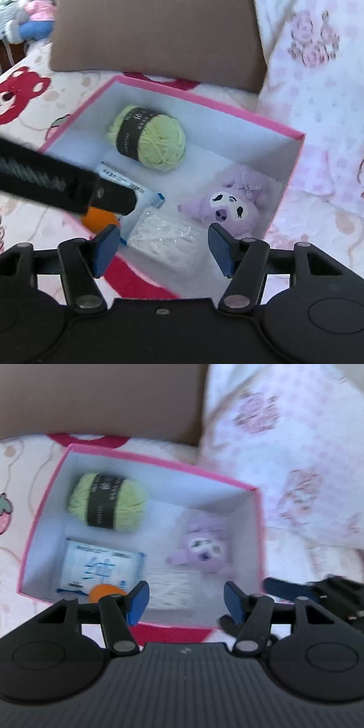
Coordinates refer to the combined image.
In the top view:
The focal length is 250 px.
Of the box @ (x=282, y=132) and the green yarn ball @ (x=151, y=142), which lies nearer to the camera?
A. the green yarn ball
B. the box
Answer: B
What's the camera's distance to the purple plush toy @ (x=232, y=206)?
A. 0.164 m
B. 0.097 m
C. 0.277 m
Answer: C
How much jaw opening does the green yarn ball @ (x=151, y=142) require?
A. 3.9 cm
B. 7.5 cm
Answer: B
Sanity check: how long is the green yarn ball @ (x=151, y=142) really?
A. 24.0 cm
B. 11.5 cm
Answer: B
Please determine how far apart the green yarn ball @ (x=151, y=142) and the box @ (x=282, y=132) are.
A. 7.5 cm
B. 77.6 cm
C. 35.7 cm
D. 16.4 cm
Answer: D
